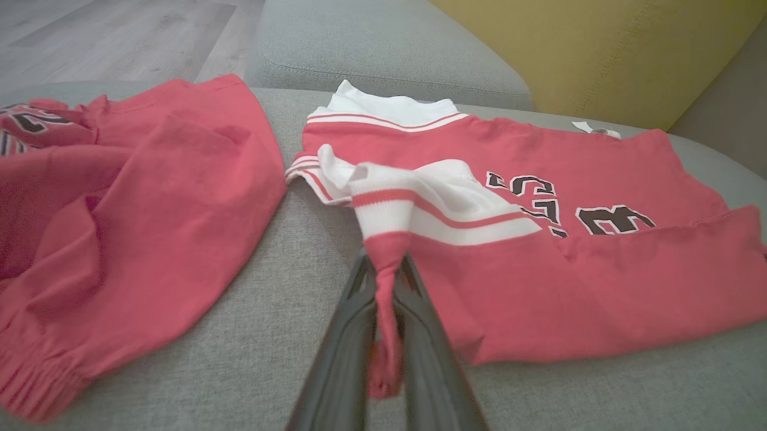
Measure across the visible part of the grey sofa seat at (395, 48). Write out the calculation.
True size ≈ 51.1 cm
Opposite edges: (256, 36), (499, 57)
Size in pixels = sqrt((499 - 256)^2 + (57 - 36)^2) = 244 px
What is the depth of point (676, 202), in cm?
26.2
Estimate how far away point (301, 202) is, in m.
0.186
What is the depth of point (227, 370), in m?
0.119
